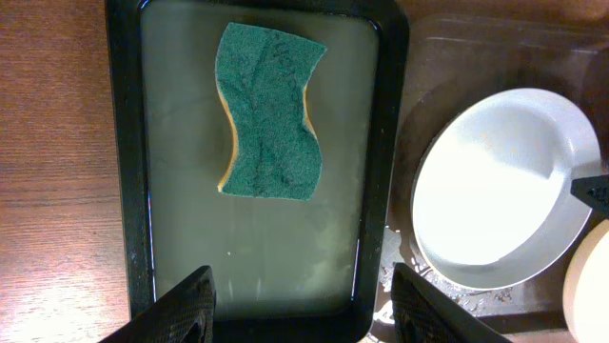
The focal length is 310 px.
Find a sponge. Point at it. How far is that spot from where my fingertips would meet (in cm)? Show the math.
Where the fingertips would meet: pixel (302, 281), depth ≈ 9.5 cm
Sponge: pixel (267, 58), depth ≈ 20.4 cm
Forward = object depth - fingertip depth = 20.4 - 9.5 = 10.9 cm
Right of the fingertips ≈ -2.4 cm
Down from the fingertips ≈ -10.9 cm
Distance = √(forward² + right² + down²) = √(10.9² + (-2.4)² + (-10.9)²) = 15.6 cm
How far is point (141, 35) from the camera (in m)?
0.212
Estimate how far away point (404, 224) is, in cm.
28.6
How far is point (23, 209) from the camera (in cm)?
22.7
